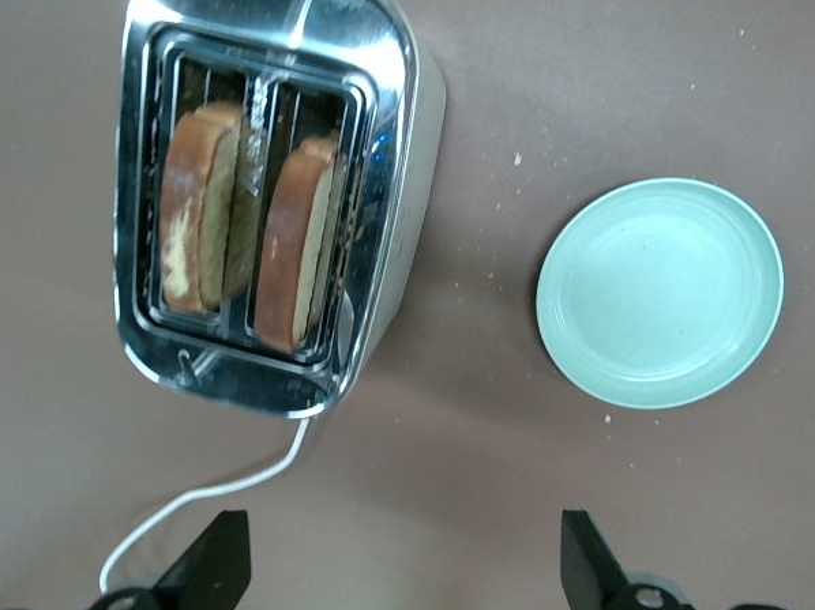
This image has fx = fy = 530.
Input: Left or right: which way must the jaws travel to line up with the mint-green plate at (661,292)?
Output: right
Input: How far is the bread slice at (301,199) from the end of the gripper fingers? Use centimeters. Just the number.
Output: 15.0
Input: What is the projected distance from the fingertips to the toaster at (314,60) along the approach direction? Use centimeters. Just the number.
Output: 10.7
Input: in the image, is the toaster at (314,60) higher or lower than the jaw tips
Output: higher
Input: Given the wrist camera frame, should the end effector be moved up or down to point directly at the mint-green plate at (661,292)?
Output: up
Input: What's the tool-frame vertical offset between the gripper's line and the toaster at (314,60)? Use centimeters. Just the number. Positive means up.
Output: 18.1
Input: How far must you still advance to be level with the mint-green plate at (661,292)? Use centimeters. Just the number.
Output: 29.5
